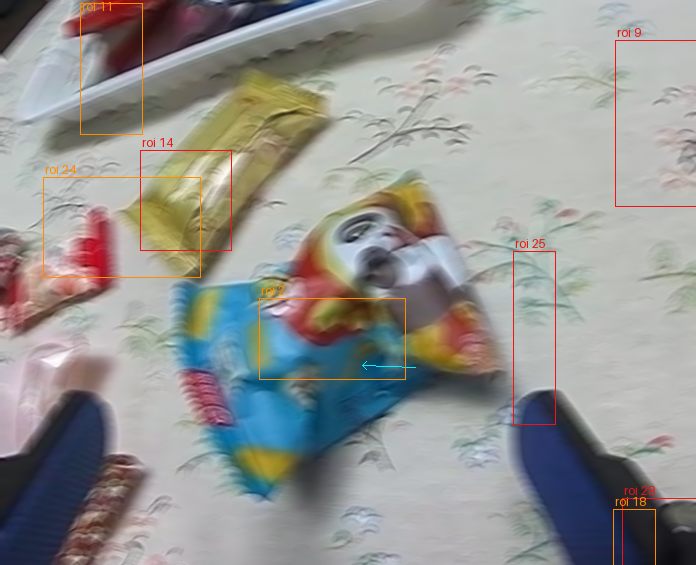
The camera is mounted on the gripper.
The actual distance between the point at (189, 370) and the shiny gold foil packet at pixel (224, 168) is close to 0.088 metres.
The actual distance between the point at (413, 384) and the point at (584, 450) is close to 0.074 metres.
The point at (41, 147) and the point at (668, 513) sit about 0.370 metres from each other.
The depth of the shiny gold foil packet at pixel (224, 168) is 0.212 metres.
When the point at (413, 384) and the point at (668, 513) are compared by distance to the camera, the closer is the point at (668, 513).
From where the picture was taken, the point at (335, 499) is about 0.156 metres away.
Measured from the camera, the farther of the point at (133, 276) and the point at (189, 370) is the point at (133, 276).
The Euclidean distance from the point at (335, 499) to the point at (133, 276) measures 0.131 metres.
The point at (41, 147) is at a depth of 0.326 metres.
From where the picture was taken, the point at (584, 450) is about 0.090 metres away.
